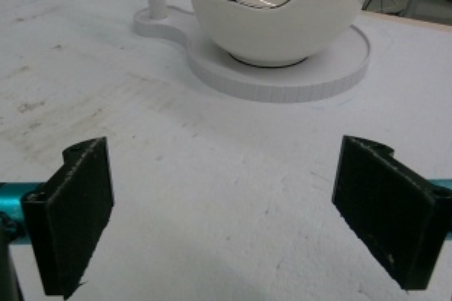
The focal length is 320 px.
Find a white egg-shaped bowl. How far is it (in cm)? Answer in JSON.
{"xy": [270, 36], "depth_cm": 22.3}
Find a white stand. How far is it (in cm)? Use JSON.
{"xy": [329, 73], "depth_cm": 25.4}
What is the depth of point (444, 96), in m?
0.246
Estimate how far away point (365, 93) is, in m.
0.253
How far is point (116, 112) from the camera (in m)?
0.251
